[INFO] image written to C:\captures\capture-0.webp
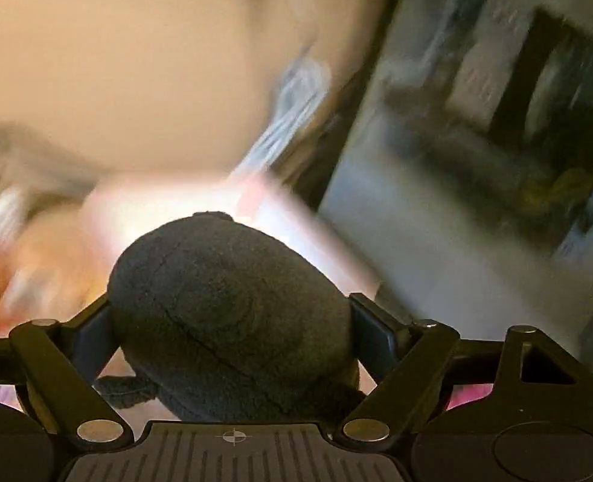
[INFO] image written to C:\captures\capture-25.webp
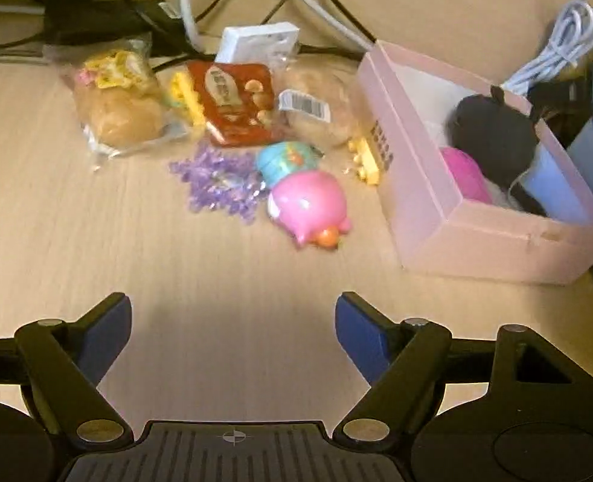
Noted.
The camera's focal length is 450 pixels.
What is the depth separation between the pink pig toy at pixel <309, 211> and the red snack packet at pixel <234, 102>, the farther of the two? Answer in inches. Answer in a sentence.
The red snack packet at pixel <234, 102> sits deeper in the scene than the pink pig toy at pixel <309, 211>, by 1.7 inches.
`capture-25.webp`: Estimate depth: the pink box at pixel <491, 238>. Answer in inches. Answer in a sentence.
The scene depth at the pink box at pixel <491, 238> is 11.2 inches.
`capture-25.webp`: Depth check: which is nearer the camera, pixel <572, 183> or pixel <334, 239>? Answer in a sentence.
Pixel <572, 183> and pixel <334, 239> differ in depth, and the closer of them is pixel <334, 239>.
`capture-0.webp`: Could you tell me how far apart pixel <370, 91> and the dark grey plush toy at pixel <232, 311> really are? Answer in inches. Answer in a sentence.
The distance separating pixel <370, 91> and the dark grey plush toy at pixel <232, 311> is roughly 16.3 inches.
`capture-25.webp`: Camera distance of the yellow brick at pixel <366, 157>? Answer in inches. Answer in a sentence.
The distance from the camera to the yellow brick at pixel <366, 157> is 12.7 inches.
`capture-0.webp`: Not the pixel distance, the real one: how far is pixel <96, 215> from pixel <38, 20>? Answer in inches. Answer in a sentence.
Between pixel <96, 215> and pixel <38, 20>, the distance is 7.2 inches.
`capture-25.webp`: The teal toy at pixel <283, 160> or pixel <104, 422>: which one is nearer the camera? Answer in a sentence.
Checking the teal toy at pixel <283, 160> against pixel <104, 422>, the one with less depth is pixel <104, 422>.
